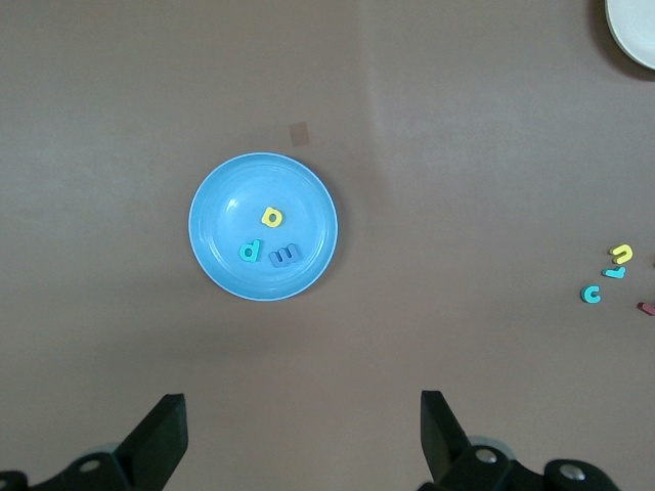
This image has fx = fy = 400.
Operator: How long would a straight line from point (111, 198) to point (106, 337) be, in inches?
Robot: 7.9
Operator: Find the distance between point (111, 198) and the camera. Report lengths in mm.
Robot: 547
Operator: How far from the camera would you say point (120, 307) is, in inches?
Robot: 22.4
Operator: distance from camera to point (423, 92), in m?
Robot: 0.523
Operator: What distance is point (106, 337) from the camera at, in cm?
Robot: 57.4
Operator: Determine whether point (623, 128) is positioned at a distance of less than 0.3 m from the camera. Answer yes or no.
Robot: no
